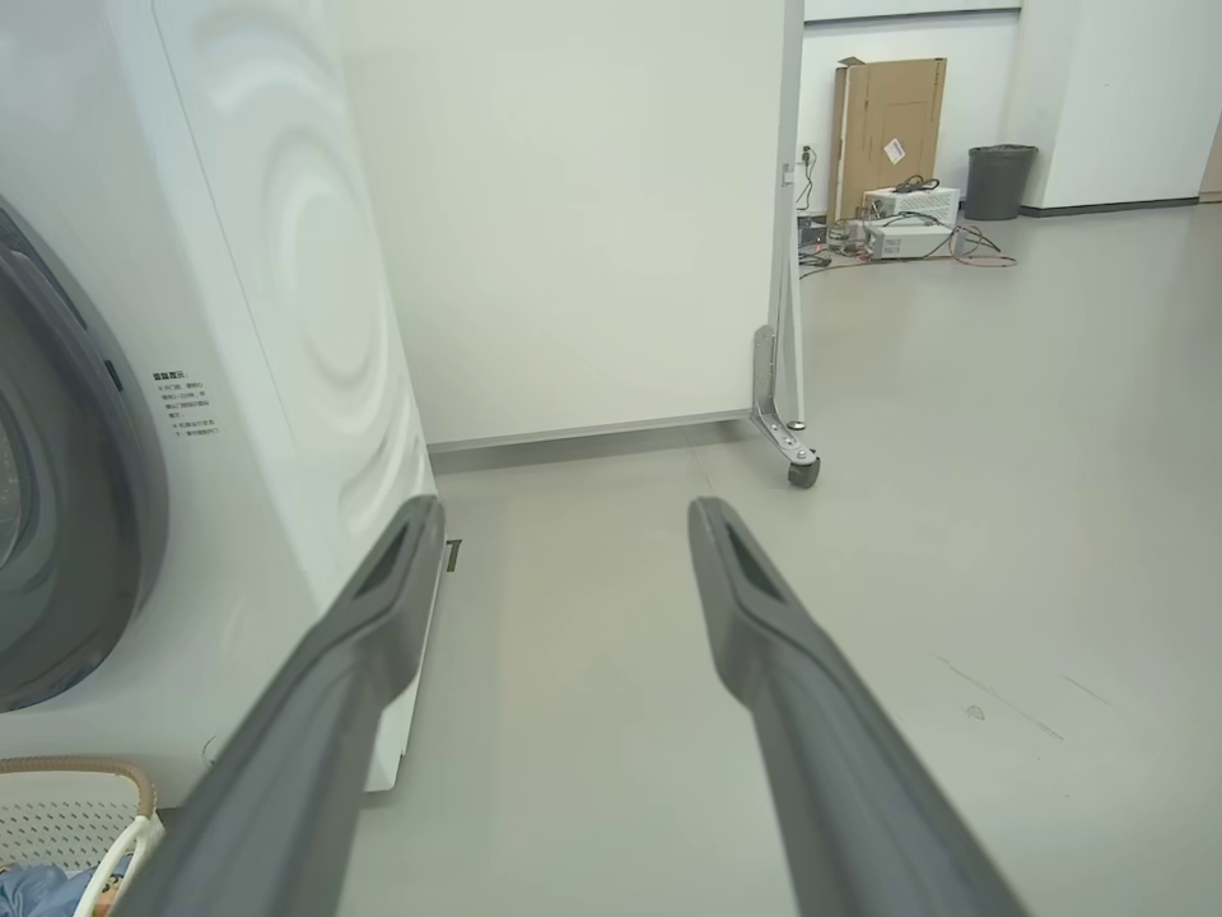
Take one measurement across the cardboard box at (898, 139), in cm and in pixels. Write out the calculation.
Physical size: about 43.1 cm
Edge pixels: (833, 136), (936, 141)
Size in the image = sqrt((936 - 833)^2 + (141 - 136)^2) = 103 px
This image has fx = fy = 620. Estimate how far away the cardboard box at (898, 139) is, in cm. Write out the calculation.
Depth = focal length * physical size / size in the image = 620 * 43.1 / 103 = 259.4 cm
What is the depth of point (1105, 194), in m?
2.295
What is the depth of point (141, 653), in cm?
49.6
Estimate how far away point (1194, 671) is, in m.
0.618
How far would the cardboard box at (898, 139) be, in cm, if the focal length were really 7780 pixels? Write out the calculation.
Depth = focal length * physical size / size in the image = 7780 * 43.1 / 103 = 3255.5 cm
